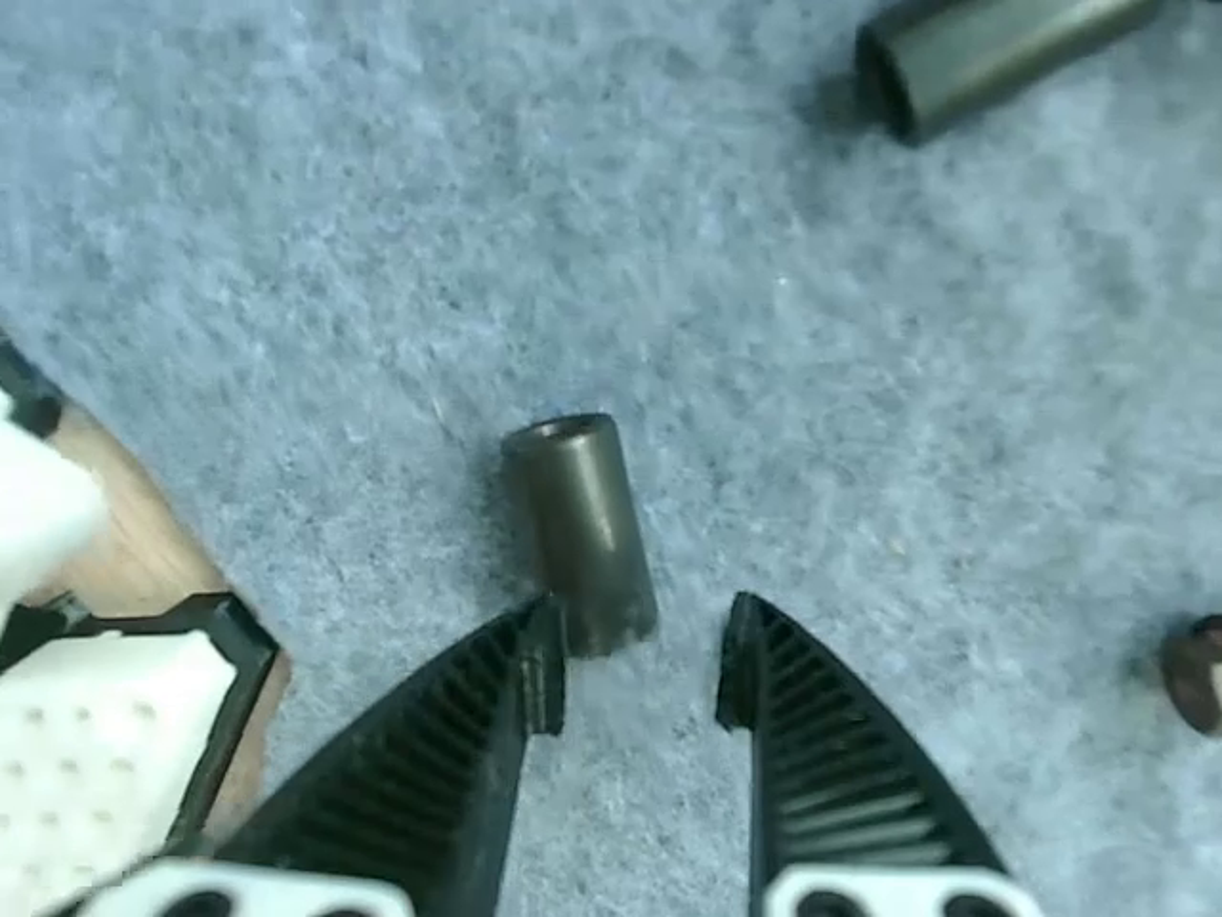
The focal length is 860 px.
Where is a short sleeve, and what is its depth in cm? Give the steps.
Position in the image: (583, 518)
Endpoints: (555, 420), (608, 652)
Size in the image = sqrt((608 - 555)^2 + (652 - 420)^2) = 238 px
Physical size ≈ 3.6 cm
Depth = focal length * physical size / size in the image = 860 * 3.6 / 238 = 13.0 cm
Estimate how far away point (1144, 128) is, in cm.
12.2
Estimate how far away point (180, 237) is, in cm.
13.0
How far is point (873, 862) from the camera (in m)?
0.078
